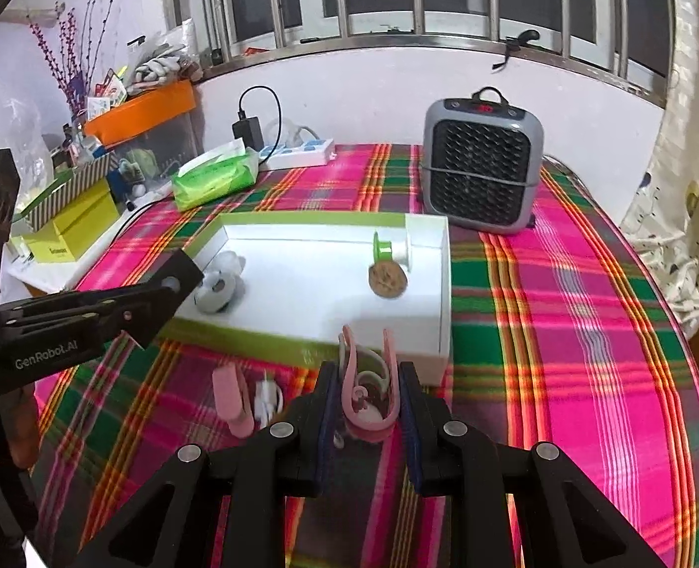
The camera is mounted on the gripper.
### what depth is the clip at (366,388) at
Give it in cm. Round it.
The camera is 11 cm from the clip at (366,388).

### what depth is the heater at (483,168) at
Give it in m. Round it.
0.25 m, roughly.

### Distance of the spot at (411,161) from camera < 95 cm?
yes

